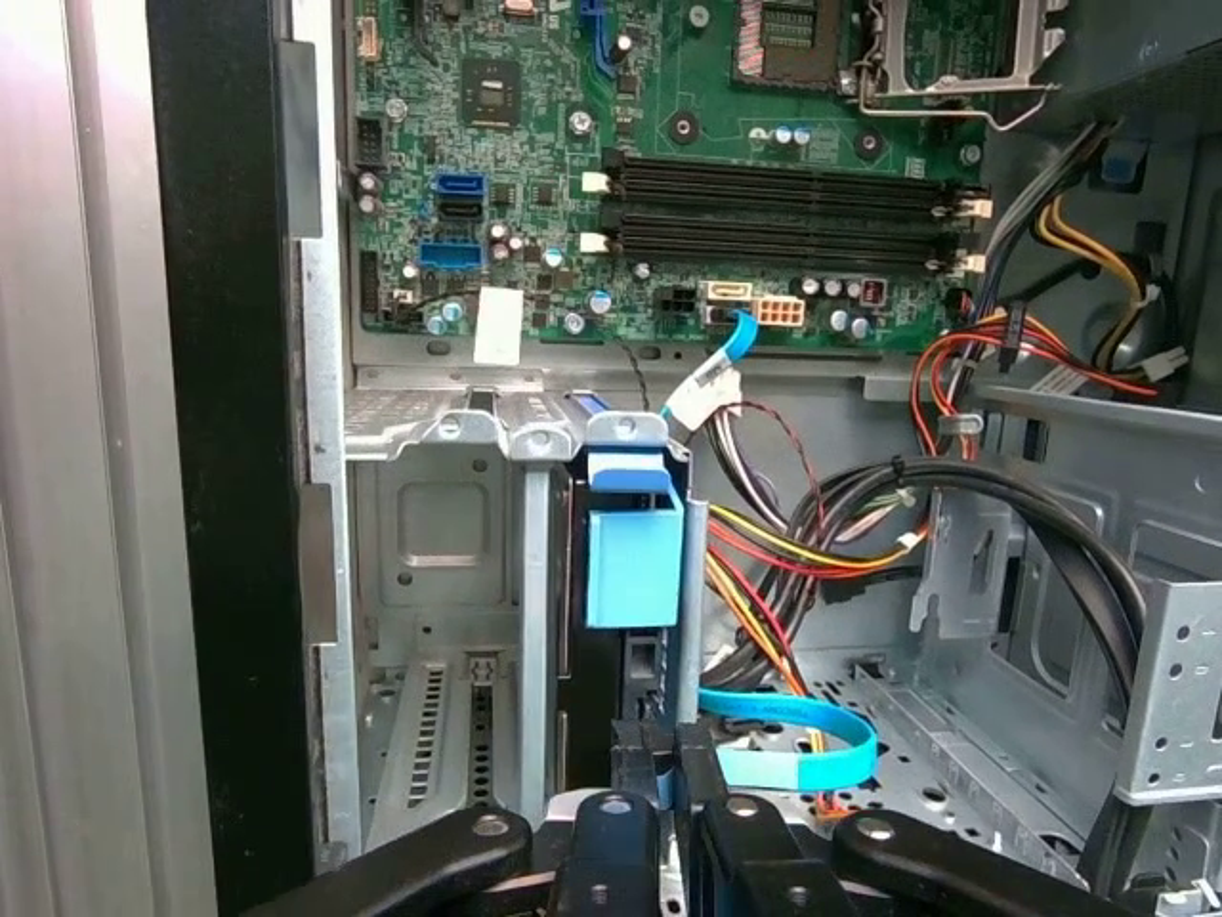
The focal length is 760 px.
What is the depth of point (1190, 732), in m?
0.193
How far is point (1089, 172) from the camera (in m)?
0.323
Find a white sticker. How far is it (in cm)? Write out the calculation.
Location: (499, 325)
Edges: (496, 363), (502, 289)
Size in pixels = sqrt((502 - 496)^2 + (363 - 289)^2) = 74 px
True size ≈ 2.3 cm
Distance from the camera = focal length * true size / size in pixels = 760 * 2.3 / 74 = 23.6 cm
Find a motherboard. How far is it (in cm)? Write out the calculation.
Location: (659, 167)
Edges: (352, 176), (978, 176)
Size in pixels = 978 - 352 = 626 px
True size ≈ 24.5 cm
Distance from the camera = focal length * true size / size in pixels = 760 * 24.5 / 626 = 29.7 cm
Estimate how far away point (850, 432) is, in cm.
33.3
